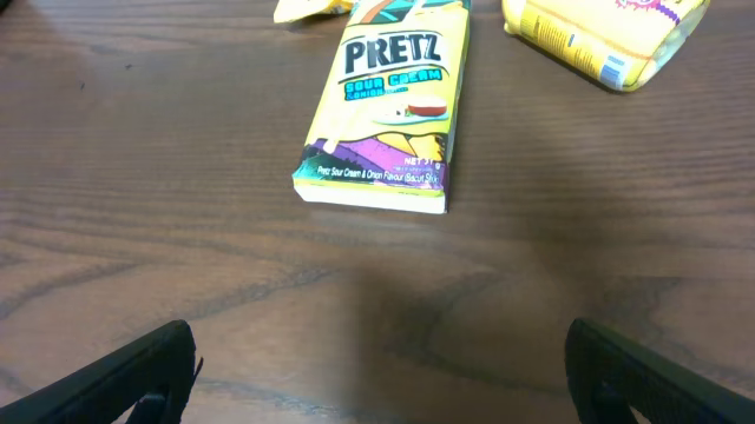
Prompt: Operator check: the yellow packet at (617, 37) left or right of TCP?
Response: The answer is right.

Prompt: Give the sideways, vertical and forward/back distances from the fingertips to the yellow pack at (379, 145). Answer in inches.
Response: 0.1 inches right, 0.9 inches up and 4.5 inches forward.

Prompt: Homework: in the wrist camera image, how far above or below the gripper axis is the yellow packet at (617, 37) in inches?
Response: Estimate: 2.8 inches up.

Prompt: How far forward of the tool tip is the yellow packet at (617, 37), along the tool axis in inches?
Response: Close to 5.6 inches.

